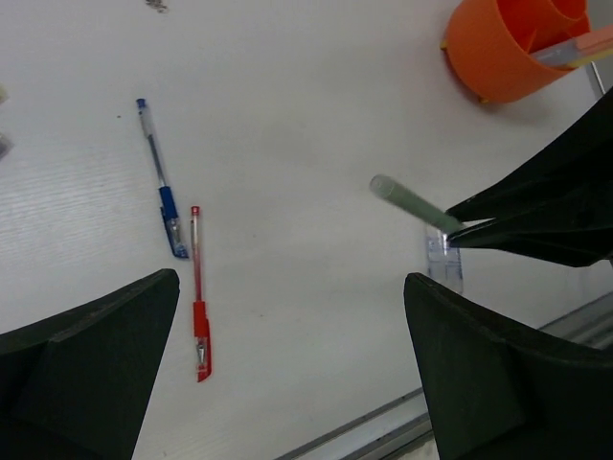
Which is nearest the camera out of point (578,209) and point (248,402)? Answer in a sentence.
Depth-wise, of point (578,209) and point (248,402), the nearer is point (578,209).
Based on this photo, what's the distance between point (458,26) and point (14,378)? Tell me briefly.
Straight-line distance, point (458,26) to point (14,378): 51.1 centimeters.
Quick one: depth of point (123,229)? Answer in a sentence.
Along the camera's viewing axis, point (123,229) is 31.0 centimeters out.
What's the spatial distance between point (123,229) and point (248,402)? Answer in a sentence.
A string stretched from point (123,229) to point (248,402) would measure 18.2 centimeters.
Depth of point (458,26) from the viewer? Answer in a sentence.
The estimated depth of point (458,26) from the camera is 43.3 centimeters.
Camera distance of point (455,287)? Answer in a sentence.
Relative to the camera, point (455,287) sits at a depth of 38.8 centimeters.
